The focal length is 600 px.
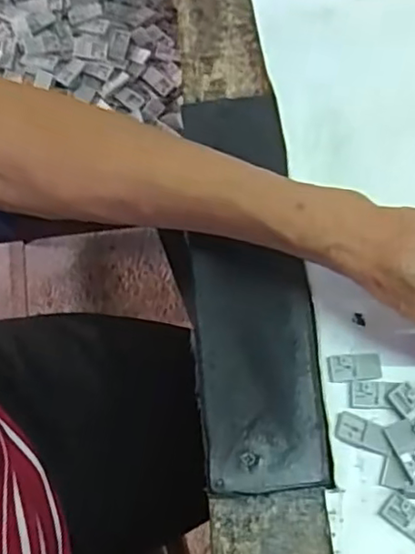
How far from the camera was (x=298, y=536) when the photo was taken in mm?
272

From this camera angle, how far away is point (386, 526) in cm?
26.5

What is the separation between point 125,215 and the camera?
11.69 inches

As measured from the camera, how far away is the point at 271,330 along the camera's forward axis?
0.995 feet

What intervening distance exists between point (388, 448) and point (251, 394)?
7.2cm

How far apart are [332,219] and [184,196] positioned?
0.066m

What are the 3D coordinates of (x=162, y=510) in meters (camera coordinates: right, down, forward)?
(-0.033, 0.175, 0.433)

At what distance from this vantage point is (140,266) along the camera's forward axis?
1.092m

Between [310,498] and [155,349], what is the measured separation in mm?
194

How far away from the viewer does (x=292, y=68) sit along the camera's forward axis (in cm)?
37.1

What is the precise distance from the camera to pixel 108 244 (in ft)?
3.677

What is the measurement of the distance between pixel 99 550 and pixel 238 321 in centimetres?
24.5

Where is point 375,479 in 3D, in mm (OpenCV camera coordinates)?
(82, 99, 277)

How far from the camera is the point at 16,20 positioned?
59.7 centimetres

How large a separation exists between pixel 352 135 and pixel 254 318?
139 millimetres

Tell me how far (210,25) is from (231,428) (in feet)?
0.815

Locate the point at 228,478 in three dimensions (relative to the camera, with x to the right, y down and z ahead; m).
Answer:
(0.010, 0.096, 0.275)

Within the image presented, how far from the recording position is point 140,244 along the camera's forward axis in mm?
1088
